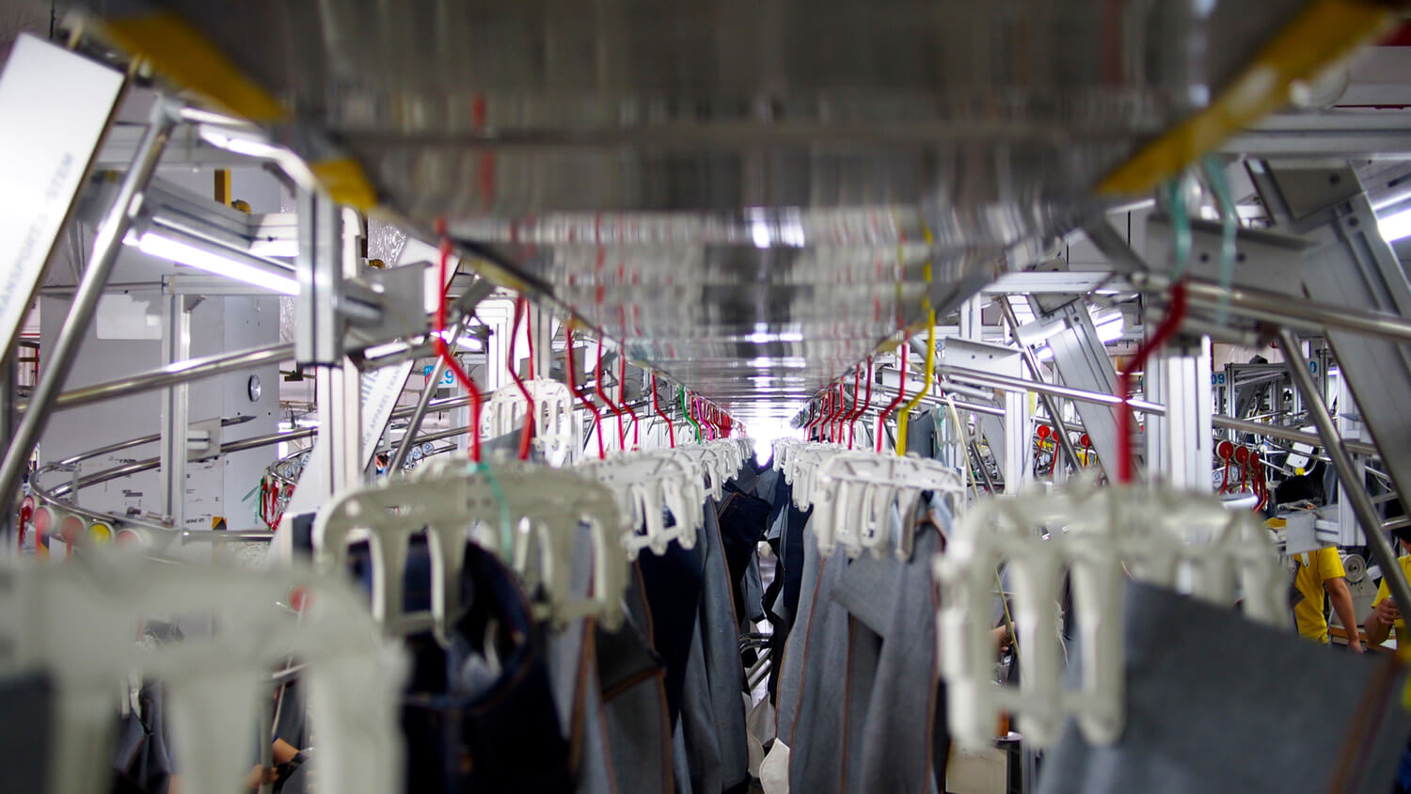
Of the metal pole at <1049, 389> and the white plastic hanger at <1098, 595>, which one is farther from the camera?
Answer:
I think the metal pole.
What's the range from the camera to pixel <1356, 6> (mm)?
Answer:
780 mm, roughly.
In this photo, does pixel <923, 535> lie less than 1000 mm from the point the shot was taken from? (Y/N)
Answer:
N
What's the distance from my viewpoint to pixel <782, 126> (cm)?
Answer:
Somewhere near 100.5 cm.
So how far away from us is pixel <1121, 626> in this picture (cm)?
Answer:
114.5 cm, roughly.
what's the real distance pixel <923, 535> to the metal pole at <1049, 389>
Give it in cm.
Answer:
Around 67.7 cm.
